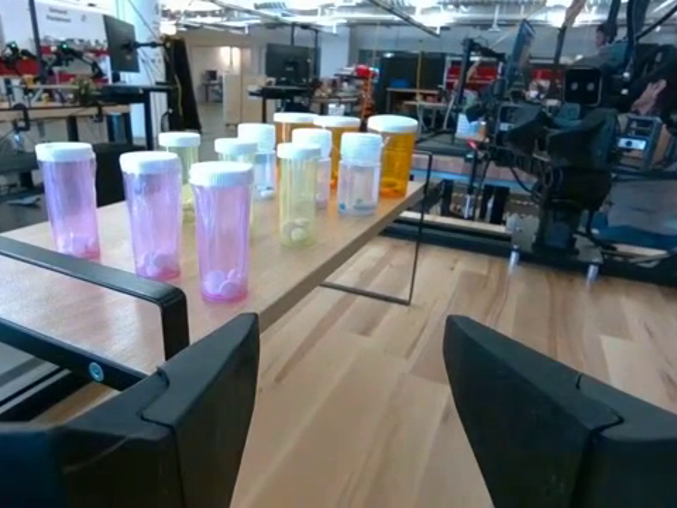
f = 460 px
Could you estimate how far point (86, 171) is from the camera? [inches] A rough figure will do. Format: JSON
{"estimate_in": 9}

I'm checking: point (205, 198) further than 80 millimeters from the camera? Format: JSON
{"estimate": true}

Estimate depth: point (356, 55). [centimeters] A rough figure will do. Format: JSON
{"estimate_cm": 456}

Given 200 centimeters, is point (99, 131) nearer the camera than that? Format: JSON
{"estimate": false}

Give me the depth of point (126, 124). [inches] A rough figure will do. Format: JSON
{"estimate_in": 136}

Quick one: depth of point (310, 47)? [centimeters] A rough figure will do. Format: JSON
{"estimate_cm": 445}

